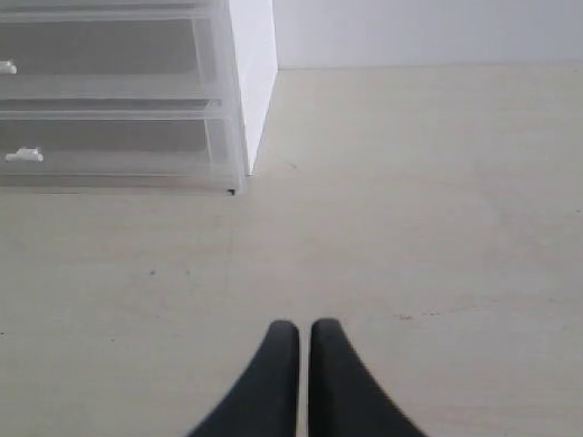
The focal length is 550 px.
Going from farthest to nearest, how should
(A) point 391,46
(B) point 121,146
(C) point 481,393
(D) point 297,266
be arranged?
(A) point 391,46
(B) point 121,146
(D) point 297,266
(C) point 481,393

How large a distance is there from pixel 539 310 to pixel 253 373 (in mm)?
299

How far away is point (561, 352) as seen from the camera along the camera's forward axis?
1.036 ft

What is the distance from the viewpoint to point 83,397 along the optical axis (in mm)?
317

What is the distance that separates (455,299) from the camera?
1.159ft

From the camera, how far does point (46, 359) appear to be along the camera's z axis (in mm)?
340

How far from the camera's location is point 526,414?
286 millimetres

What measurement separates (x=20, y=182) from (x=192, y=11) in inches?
8.81

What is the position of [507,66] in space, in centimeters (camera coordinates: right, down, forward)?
(25.3, -17.8, 64.1)

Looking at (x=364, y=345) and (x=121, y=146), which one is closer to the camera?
(x=364, y=345)

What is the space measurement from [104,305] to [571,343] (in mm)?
292

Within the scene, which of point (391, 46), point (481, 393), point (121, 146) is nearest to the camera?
point (481, 393)

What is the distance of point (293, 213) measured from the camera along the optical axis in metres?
0.44

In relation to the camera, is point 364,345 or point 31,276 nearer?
point 364,345

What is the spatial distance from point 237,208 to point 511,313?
22.1cm

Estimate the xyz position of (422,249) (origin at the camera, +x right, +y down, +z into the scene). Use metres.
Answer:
(0.094, 0.022, 0.395)

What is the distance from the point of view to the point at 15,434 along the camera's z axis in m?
0.30

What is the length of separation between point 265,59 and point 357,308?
0.32 m

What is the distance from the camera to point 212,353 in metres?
0.33

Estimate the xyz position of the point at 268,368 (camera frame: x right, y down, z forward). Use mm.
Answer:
(-4, 25, 93)

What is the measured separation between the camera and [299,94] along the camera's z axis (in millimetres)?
612

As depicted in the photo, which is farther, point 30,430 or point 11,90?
point 11,90

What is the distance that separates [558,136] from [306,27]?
0.30m
